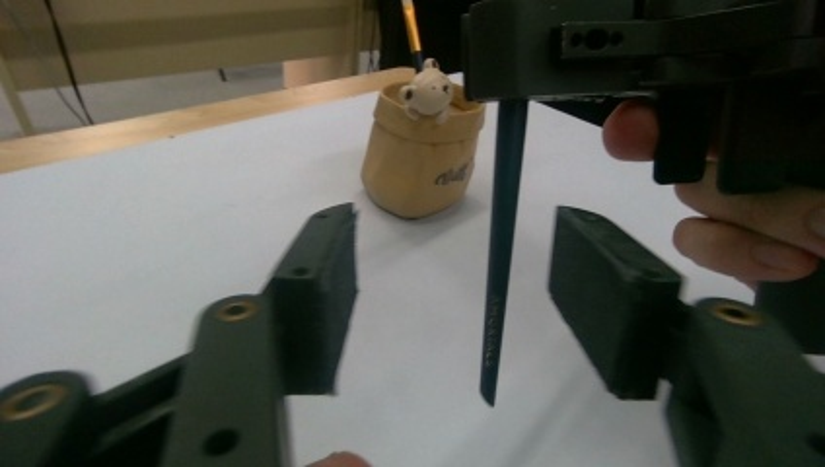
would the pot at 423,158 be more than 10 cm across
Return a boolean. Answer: false
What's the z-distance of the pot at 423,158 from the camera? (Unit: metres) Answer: The camera is 0.272 m from the pot at 423,158.
